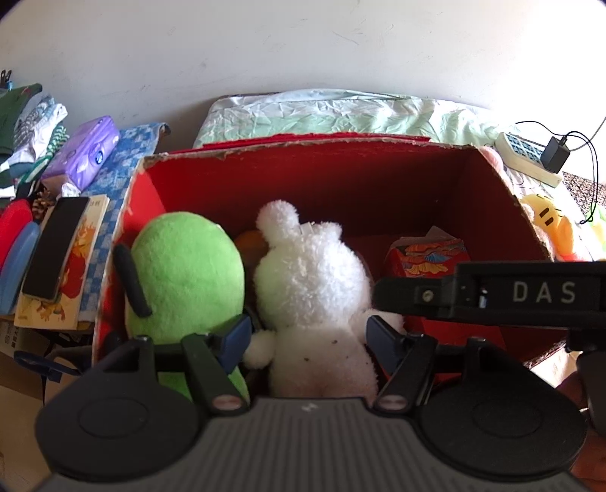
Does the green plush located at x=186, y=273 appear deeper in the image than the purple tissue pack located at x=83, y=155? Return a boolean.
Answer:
False
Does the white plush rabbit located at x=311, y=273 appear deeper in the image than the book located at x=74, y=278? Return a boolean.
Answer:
False
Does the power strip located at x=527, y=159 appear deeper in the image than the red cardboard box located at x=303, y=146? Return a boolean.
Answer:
True
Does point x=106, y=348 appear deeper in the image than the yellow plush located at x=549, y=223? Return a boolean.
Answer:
False
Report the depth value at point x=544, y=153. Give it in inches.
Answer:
16.1 in.
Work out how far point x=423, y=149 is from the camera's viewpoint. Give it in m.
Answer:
0.219 m.
